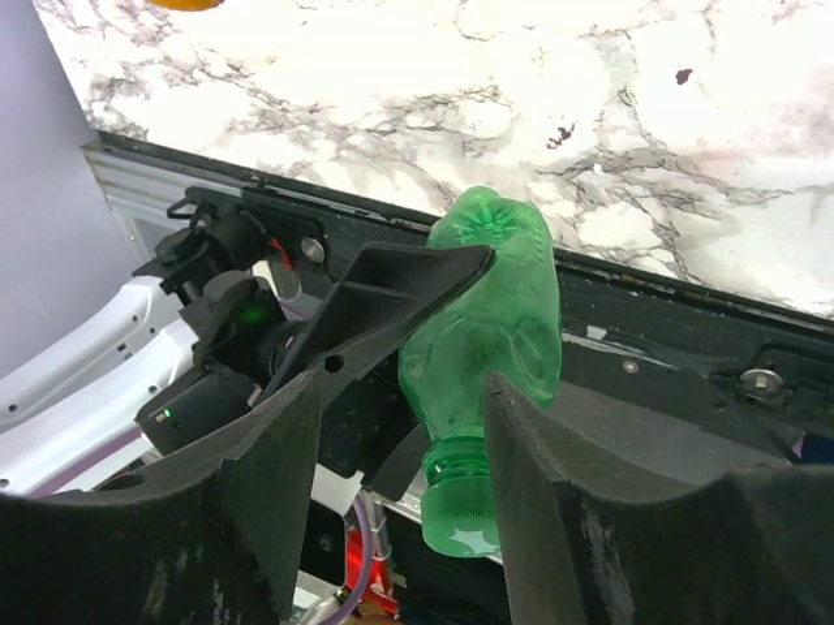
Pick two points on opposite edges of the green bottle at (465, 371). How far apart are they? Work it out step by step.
Physical size ≈ 5.9 cm
Endpoints: (400, 355), (553, 393)
Size in the image = √((553 - 400)² + (393 - 355)²) = 158 px
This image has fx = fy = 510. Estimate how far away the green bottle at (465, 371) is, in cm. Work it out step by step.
Distance = focal length · physical size / size in the image = 510 · 5.9 / 158 = 19.0 cm
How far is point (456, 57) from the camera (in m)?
0.359
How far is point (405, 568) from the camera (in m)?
1.086
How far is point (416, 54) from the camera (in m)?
0.371
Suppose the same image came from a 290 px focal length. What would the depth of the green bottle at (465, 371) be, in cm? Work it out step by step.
Distance = focal length · physical size / size in the image = 290 · 5.9 / 158 = 10.8 cm
